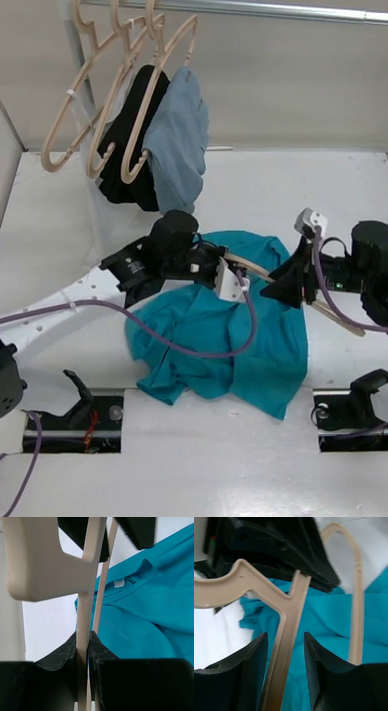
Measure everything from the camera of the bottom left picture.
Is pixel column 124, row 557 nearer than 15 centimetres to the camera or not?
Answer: No.
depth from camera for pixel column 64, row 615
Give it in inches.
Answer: 18.8 inches.
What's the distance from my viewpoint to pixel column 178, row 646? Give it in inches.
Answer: 10.9 inches.
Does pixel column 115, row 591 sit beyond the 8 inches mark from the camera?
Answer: Yes.
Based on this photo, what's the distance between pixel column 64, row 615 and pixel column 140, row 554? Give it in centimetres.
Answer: 27.2 centimetres.
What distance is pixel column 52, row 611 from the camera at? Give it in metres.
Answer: 0.513 metres.
